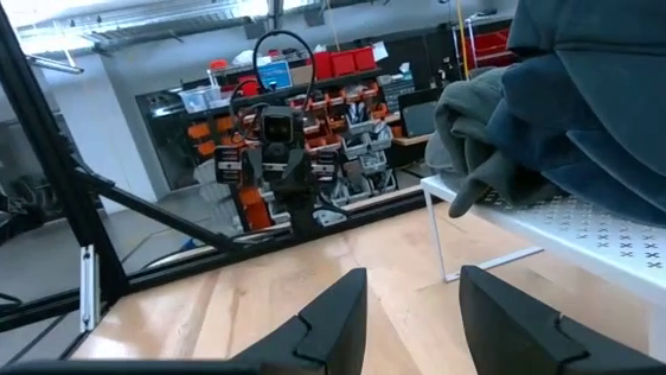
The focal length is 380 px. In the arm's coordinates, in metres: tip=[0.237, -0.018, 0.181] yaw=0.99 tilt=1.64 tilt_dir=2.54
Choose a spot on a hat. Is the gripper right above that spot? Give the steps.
Hat: at (655, 55)
Going straight down, the gripper lands: below the image
Gap right in the image ~ 0.174 m
Gap up in the image ~ 0.147 m
Image right, in the arm's axes = (cos(yaw), sin(yaw)) = (cos(0.99), sin(0.99)) = (0.549, 0.836)
Image up, in the arm's axes = (-sin(yaw), cos(yaw)) = (-0.836, 0.549)
Move = gap right * image right + gap up * image up = 0.174 * (0.549, 0.836) + 0.147 * (-0.836, 0.549) = (-0.027, 0.226) m
New position = tip + move = (0.237, -0.018) + (-0.027, 0.226) = (0.210, 0.208) m
Distance to move = sqrt((-0.027)**2 + 0.226**2) = 0.228 m
Lined up (within 0.02 m)? 0.228 >= 0.02, so no
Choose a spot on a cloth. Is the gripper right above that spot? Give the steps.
Cloth: at (493, 173)
Going straight down, the gripper lands: below the image
Gap right in the image ~ 0.076 m
Gap up in the image ~ 0.183 m
Image right, in the arm's axes = (cos(yaw), sin(yaw)) = (cos(0.99), sin(0.99)) = (0.549, 0.836)
Image up, in the arm's axes = (-sin(yaw), cos(yaw)) = (-0.836, 0.549)
Move = gap right * image right + gap up * image up = 0.076 * (0.549, 0.836) + 0.183 * (-0.836, 0.549) = (-0.111, 0.164) m
New position = tip + move = (0.237, -0.018) + (-0.111, 0.164) = (0.126, 0.146) m
Distance to move = sqrt((-0.111)**2 + 0.164**2) = 0.198 m
Lined up (within 0.02 m)? 0.198 >= 0.02, so no
